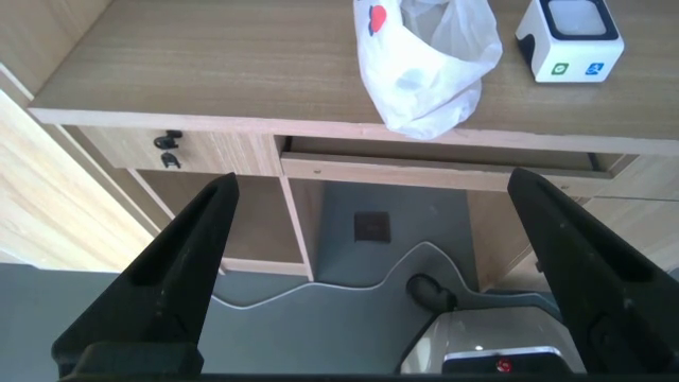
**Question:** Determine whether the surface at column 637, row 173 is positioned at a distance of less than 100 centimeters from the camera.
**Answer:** yes

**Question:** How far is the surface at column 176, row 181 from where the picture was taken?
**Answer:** The camera is 77.3 centimeters from the surface at column 176, row 181.

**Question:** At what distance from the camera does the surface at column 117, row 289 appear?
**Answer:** It's 8.0 centimeters away.

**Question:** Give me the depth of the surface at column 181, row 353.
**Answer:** 7.0 centimeters, roughly.

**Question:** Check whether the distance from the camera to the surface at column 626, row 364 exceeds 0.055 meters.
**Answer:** yes

